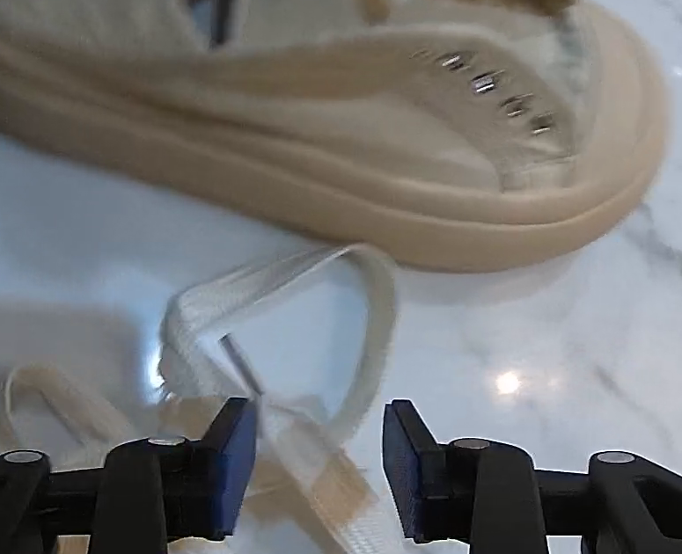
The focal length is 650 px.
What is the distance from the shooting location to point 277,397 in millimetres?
206

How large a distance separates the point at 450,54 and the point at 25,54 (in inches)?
4.09

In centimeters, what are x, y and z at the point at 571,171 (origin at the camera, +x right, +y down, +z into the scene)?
(7.2, -3.2, 19.4)

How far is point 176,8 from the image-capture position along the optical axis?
0.133 m

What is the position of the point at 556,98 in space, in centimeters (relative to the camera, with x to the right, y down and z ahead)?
(6.0, -4.9, 17.2)

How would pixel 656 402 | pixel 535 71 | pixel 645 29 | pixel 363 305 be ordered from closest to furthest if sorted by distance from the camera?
pixel 535 71
pixel 363 305
pixel 656 402
pixel 645 29

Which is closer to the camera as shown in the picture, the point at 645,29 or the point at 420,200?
the point at 420,200

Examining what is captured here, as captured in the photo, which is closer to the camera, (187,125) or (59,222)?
(187,125)

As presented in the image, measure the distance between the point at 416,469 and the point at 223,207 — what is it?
126mm

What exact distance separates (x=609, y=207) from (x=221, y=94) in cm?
13.2

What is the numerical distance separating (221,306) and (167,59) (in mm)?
88

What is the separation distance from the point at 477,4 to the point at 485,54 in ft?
0.150

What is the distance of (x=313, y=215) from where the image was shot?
0.195m

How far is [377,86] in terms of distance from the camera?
0.156 m

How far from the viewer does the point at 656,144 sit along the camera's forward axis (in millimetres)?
207

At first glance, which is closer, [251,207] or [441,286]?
[251,207]

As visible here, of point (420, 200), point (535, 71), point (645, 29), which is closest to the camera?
point (535, 71)

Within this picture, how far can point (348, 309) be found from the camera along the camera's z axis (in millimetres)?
218

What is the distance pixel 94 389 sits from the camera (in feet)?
0.609

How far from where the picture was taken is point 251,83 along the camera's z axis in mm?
146

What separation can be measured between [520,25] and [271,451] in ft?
0.501

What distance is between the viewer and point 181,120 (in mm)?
160

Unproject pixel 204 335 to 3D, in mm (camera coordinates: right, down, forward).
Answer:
(-42, 18, 199)
